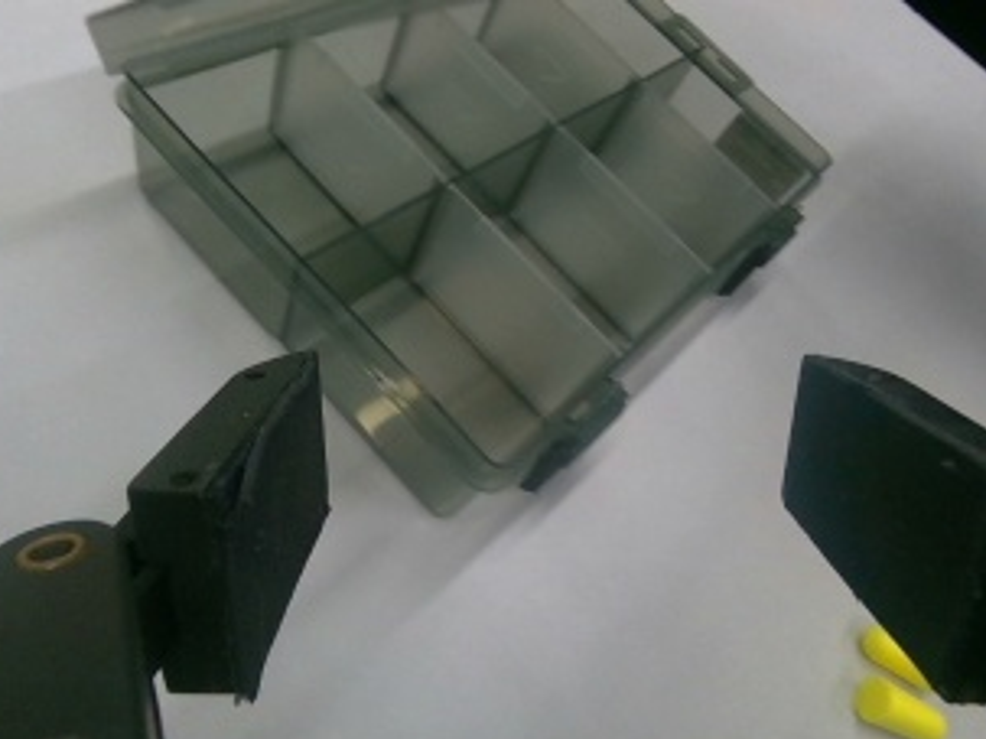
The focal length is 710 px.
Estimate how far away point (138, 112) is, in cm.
16.4
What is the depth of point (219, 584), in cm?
6.5
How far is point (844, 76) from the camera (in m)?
0.380
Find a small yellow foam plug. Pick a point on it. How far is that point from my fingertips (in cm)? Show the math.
Where the fingertips would meet: pixel (547, 403), depth ≈ 11.2 cm
Small yellow foam plug: pixel (890, 708), depth ≈ 19.3 cm
Forward = object depth − fingertip depth = 19.3 − 11.2 = 8.1 cm
Right of the fingertips ≈ 10.2 cm
Down from the fingertips ≈ 8.5 cm
Straight-line distance = √(forward² + right² + down²) = √(8.1² + 10.2² + 8.5²) = 15.6 cm
